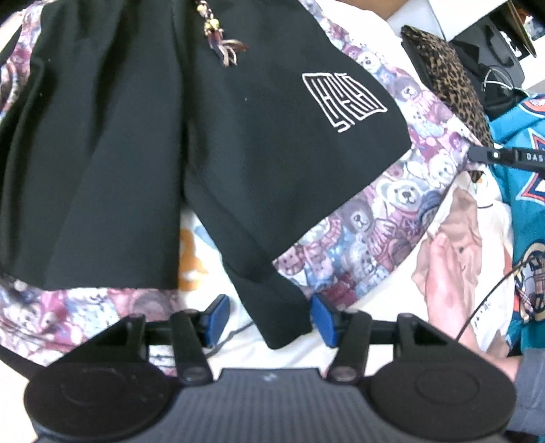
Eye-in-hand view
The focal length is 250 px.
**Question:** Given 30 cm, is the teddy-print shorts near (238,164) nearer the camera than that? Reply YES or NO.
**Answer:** YES

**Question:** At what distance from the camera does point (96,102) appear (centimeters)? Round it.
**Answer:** about 15 cm

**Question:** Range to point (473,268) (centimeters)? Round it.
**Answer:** about 31 cm

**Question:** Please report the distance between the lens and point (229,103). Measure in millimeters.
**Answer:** about 192 mm

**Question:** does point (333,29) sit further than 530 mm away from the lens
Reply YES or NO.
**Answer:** NO

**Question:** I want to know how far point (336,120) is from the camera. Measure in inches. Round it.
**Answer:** about 9 in

